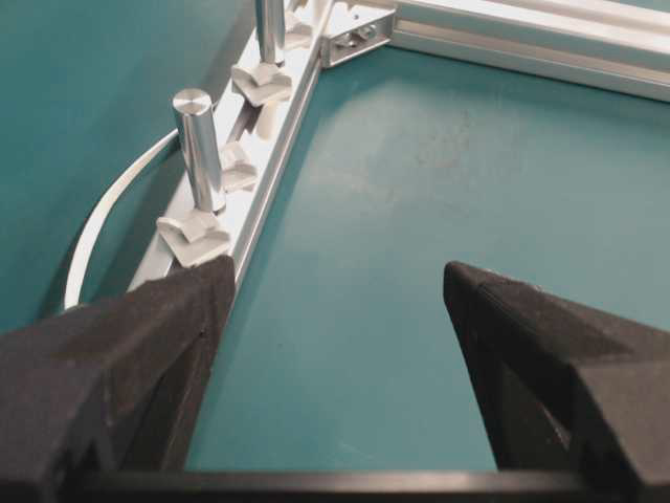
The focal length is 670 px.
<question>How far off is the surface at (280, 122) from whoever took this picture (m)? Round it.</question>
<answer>0.28 meters</answer>
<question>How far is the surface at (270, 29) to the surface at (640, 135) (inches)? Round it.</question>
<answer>7 inches</answer>
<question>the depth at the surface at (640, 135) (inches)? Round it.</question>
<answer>13 inches</answer>
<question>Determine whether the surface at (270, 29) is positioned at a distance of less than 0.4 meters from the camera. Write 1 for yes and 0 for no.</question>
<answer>1</answer>
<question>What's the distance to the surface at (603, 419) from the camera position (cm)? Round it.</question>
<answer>9 centimeters</answer>
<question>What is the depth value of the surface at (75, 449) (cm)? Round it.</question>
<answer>9 centimeters</answer>
